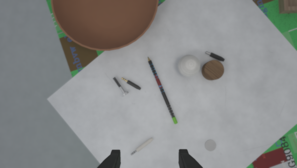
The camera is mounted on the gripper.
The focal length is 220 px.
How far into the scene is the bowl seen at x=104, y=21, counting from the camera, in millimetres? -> about 440 mm
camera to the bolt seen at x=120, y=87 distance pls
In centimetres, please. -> about 42.8 cm
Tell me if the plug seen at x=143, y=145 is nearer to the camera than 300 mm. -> no
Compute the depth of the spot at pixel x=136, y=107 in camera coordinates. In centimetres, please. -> about 43.7 cm
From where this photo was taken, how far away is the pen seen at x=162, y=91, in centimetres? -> about 43.1 cm
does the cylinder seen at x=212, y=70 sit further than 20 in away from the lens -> no
